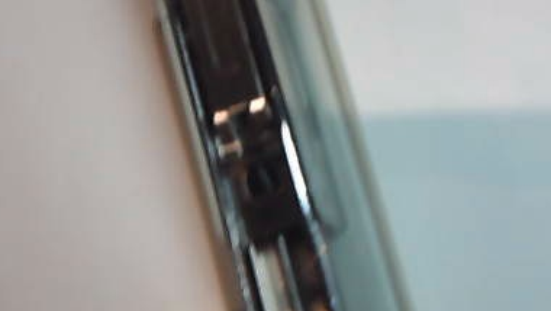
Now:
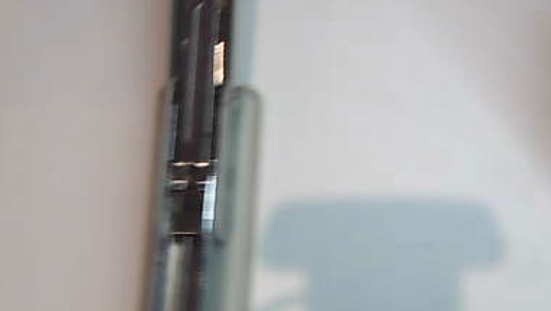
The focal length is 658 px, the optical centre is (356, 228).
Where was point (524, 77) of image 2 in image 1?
out of view
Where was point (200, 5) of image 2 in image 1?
out of view
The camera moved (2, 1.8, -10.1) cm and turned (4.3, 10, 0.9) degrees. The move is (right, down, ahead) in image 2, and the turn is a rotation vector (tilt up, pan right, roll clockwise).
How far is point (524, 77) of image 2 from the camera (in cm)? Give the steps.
In image 1: out of view, so can't triangulate
Depth ≈ 25.3 cm
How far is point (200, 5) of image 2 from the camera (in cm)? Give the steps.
In image 1: out of view, so can't triangulate
Depth ≈ 22.7 cm
